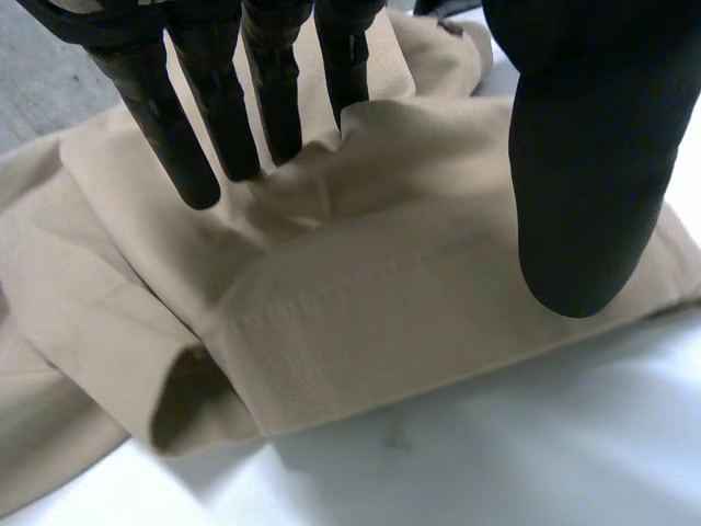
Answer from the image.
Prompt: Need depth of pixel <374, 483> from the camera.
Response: Around 0.225m.

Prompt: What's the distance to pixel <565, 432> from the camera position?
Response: 0.224m from the camera.

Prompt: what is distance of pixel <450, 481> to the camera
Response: Looks like 0.220m.

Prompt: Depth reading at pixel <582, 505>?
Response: It's about 0.202m away.

